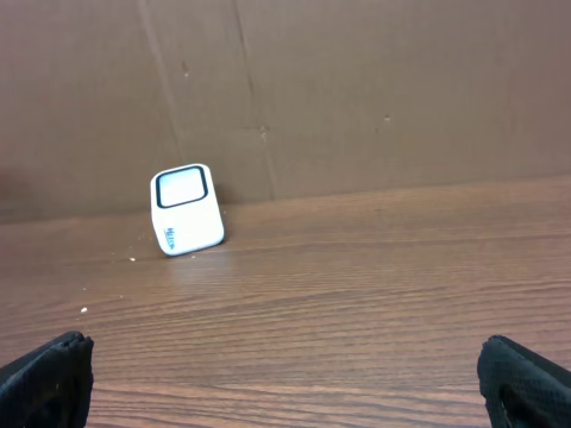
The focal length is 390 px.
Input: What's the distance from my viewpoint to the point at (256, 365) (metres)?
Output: 0.336
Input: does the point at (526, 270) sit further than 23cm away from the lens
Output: Yep
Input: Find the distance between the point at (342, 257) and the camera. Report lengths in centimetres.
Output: 46.6
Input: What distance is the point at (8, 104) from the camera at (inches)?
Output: 26.8
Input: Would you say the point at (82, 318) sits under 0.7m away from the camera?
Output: Yep
